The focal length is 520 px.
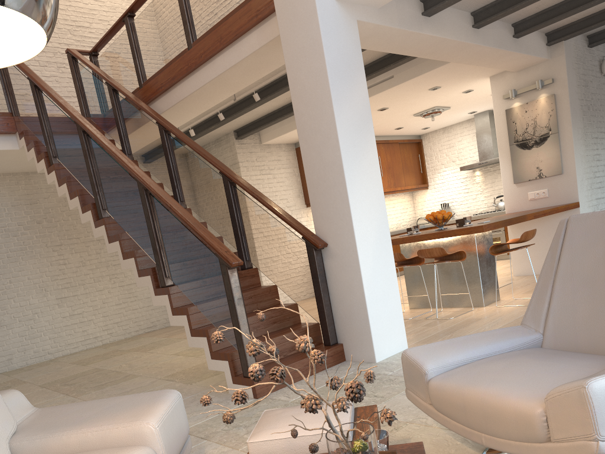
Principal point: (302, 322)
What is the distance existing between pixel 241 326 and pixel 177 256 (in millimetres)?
968

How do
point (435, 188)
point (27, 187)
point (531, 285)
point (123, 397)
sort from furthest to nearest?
point (435, 188) → point (27, 187) → point (531, 285) → point (123, 397)

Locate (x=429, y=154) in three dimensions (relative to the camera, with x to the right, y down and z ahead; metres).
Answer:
(2.74, -3.64, 11.14)

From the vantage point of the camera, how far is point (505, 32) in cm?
576

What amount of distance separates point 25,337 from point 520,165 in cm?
764

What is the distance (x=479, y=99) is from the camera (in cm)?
852

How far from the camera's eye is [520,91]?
22.5 feet

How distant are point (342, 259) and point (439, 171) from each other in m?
7.76

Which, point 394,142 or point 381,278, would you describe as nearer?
point 381,278

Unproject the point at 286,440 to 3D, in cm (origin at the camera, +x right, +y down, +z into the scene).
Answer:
(-6, 44, 196)

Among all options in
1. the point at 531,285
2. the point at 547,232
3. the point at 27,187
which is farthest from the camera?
the point at 27,187

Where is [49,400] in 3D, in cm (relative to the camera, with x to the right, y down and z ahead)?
(-255, 78, 520)

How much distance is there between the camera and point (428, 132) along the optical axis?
1097 cm

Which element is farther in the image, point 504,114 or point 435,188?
point 435,188

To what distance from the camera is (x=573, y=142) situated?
21.6 feet

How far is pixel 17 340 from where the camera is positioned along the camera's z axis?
7755 millimetres

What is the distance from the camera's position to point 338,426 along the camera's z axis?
1.26 meters

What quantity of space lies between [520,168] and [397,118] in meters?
2.62

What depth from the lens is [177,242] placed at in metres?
4.30

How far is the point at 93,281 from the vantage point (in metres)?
8.50

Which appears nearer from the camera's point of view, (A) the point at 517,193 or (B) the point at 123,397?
(B) the point at 123,397

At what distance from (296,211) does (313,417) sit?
7.73 meters

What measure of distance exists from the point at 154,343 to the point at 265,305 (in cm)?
336
